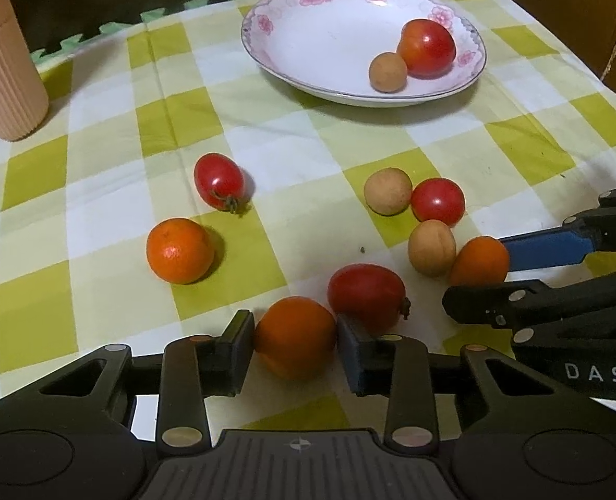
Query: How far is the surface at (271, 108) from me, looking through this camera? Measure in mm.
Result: About 254 mm.
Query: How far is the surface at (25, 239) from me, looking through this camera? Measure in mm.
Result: About 197 mm.
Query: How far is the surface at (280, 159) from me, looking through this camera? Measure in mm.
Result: About 232 mm.
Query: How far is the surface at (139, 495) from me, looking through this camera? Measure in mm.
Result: About 47 mm.
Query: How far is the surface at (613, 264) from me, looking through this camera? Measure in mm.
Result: About 195 mm.
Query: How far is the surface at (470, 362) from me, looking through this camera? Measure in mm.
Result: About 89 mm.
